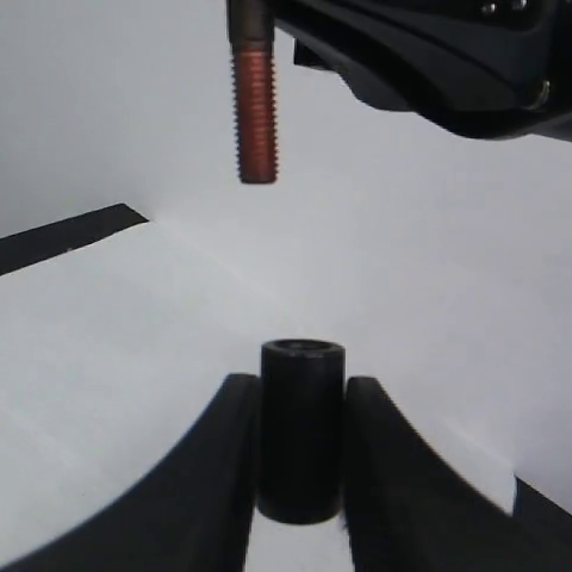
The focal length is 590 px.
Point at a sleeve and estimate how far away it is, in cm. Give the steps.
Pixel: (299, 436)
Edges: (299, 525), (304, 340)
Size in pixels = √((304 - 299)² + (525 - 340)²) = 185 px
Physical size ≈ 3.4 cm
Distance = focal length · physical size / size in pixels = 590 · 3.4 / 185 = 10.8 cm
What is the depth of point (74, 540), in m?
0.063
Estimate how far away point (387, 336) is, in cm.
75.3
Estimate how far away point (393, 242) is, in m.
0.710
